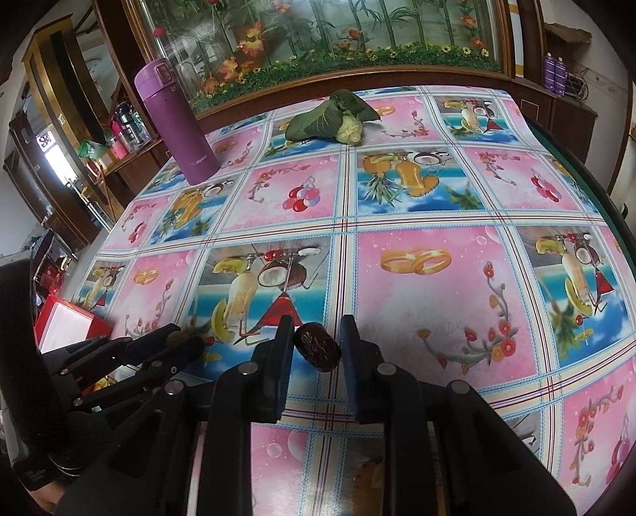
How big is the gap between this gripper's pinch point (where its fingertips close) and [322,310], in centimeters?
3.8

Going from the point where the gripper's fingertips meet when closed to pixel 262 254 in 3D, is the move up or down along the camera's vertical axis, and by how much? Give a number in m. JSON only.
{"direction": "up", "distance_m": 0.043}

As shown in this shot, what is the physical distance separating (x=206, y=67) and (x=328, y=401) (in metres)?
1.501

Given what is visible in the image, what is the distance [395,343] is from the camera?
0.139m

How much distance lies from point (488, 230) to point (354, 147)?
0.684 ft

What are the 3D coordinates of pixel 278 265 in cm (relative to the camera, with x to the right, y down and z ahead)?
(-3.1, 0.3, 20.2)

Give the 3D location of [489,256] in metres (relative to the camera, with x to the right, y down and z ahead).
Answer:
(0.135, -0.005, 0.155)

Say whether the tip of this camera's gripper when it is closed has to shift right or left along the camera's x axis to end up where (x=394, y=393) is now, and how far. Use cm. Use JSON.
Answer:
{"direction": "right", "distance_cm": 2.4}

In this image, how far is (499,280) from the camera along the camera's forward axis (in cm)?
14.1

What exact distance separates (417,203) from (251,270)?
162mm

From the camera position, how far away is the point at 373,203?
22.1 cm

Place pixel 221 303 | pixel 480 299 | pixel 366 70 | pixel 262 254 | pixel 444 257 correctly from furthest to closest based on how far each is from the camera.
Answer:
pixel 366 70, pixel 262 254, pixel 221 303, pixel 444 257, pixel 480 299

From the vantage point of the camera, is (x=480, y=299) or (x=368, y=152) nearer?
(x=480, y=299)

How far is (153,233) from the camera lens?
1.014ft

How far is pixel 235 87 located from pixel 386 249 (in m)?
1.293

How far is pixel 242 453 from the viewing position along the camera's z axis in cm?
4.5

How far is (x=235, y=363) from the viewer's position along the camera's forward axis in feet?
0.512

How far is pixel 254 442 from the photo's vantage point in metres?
0.118

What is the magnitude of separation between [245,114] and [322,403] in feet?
4.287

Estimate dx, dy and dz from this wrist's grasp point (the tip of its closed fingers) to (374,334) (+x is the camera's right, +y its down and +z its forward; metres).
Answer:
(0.036, 0.009, 0.017)

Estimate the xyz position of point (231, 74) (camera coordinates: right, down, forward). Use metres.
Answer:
(-0.428, -0.957, 0.919)

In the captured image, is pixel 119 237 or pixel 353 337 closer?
pixel 353 337

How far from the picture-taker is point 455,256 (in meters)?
0.164

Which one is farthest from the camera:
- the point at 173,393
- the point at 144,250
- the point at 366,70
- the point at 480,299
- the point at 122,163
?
the point at 122,163

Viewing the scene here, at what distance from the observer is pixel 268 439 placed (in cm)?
11.8

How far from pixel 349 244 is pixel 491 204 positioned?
0.480 feet

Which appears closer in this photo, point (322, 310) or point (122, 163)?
point (322, 310)
